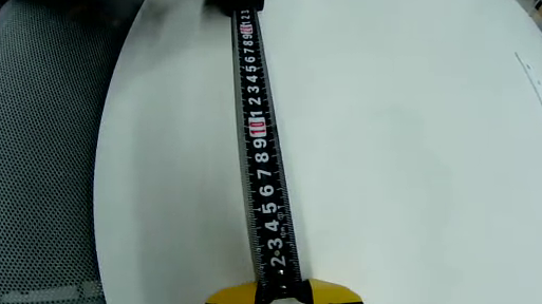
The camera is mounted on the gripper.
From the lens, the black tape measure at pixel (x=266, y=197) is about 12.4 cm away.
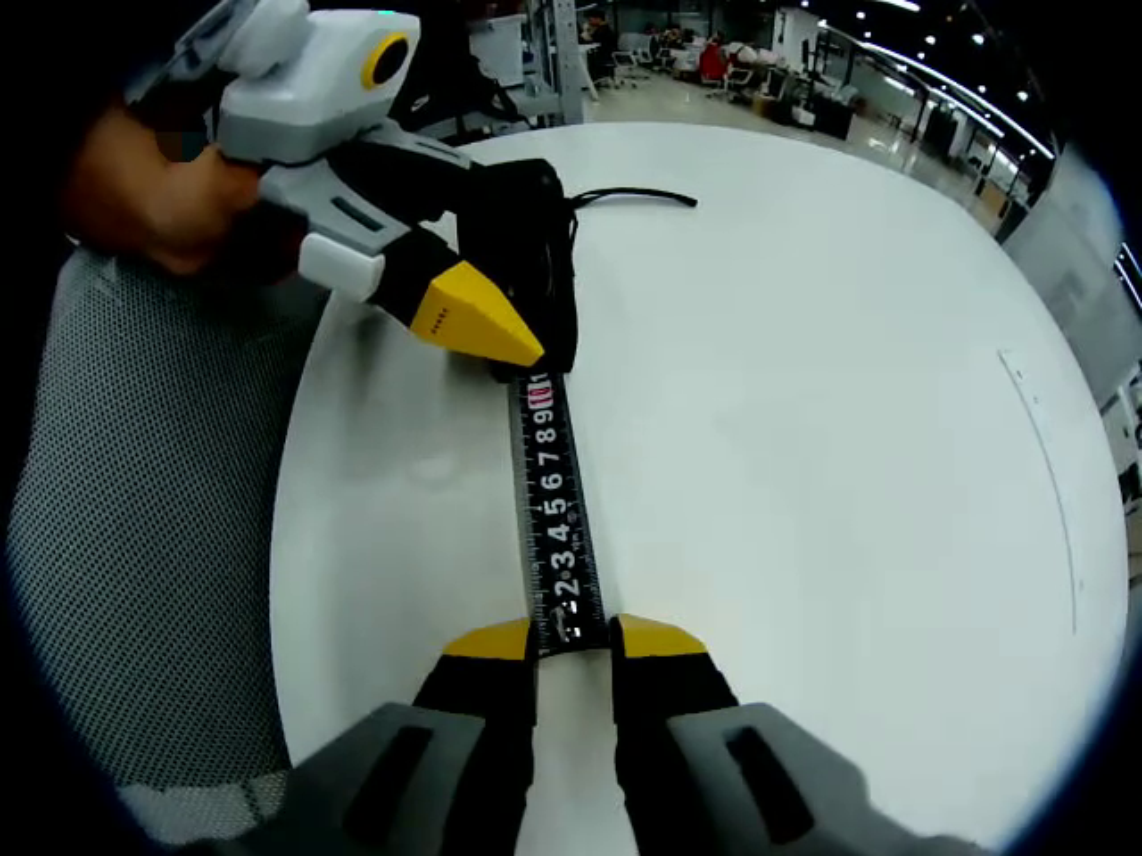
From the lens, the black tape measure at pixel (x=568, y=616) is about 11.6 cm away.
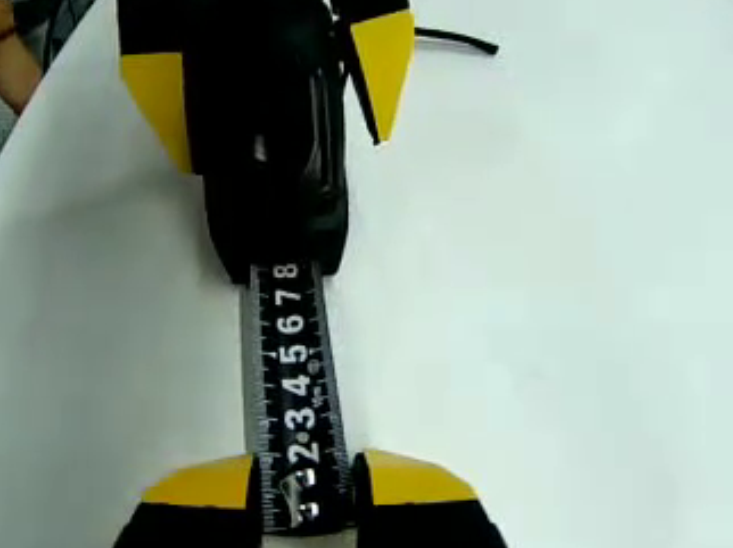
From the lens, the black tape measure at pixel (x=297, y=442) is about 12.0 cm away.
